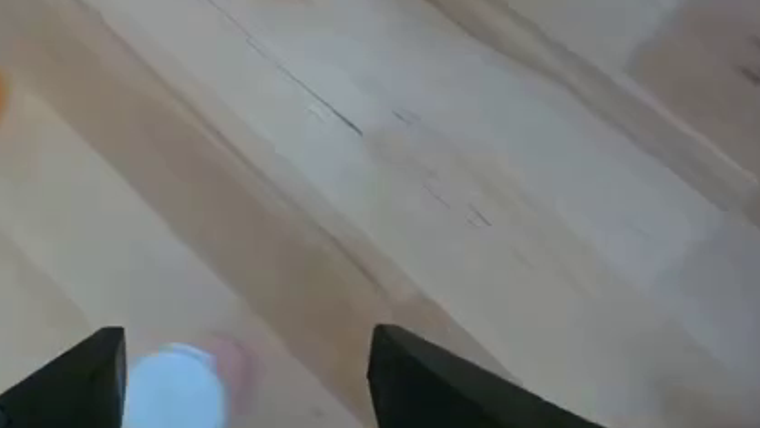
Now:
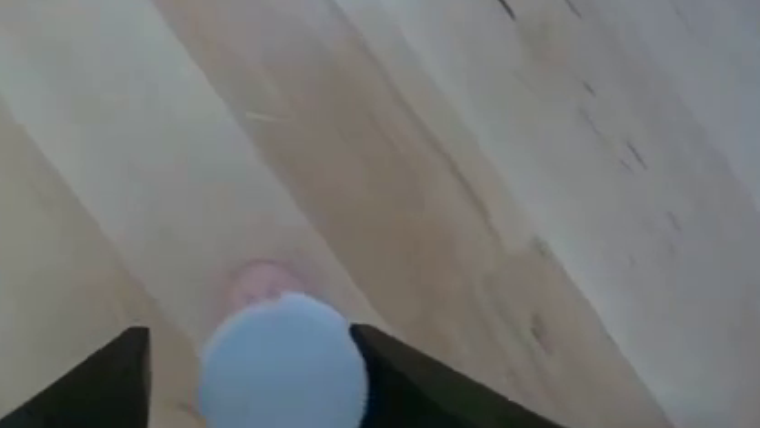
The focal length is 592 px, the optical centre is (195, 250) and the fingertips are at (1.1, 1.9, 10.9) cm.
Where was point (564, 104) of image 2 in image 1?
[415, 190]
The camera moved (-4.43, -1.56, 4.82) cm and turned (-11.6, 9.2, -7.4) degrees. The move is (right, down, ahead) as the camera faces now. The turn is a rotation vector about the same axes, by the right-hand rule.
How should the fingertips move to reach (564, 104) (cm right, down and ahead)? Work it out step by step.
Same point in image 1: (415, 190)
Lens distortion: small
Without the rotation = (415, 190) rotated by (11.6, -9.2, 7.4) degrees = (331, 94)
Parallax in x = 331 - 564 = -233 px
Pixels from centre = 331 - 195 = 136 px
Depth = (focal length · move right - pixels from centre · move ahead) / parallax = (592 · (-4.43) - 136 · 4.82) / (-233) = (-2622.56 - 655.52) / (-233) = -3278.08 / (-233) = 14.1 cm
Right of the camera = (x - centre x) · depth / focal length = (564 - 195) · 14.1 / 592 = 8.8 cm
Down from the camera = (y - centre y) · depth / focal length = (104 - 250) · 14.1 / 592 = -3.5 cm
Offset = (right, down, depth) - fingertips = (8.8, -3.5, 14.1) - (1.1, 1.9, 10.9) = (7.7, -5.4, 3.2) cm
Would closing now pinch that exact spot? no
